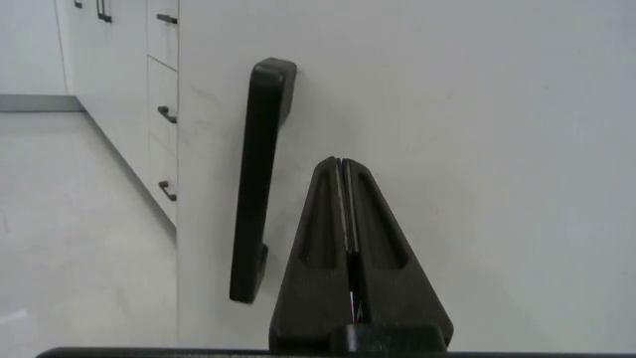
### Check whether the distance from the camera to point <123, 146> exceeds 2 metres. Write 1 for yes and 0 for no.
0

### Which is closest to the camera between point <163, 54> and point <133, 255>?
Should be point <163, 54>.

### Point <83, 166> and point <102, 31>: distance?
Roughly 0.62 metres.

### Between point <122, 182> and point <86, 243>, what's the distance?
~0.44 metres

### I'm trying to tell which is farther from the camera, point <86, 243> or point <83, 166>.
Farther: point <83, 166>

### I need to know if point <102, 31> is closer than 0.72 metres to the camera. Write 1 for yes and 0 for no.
0

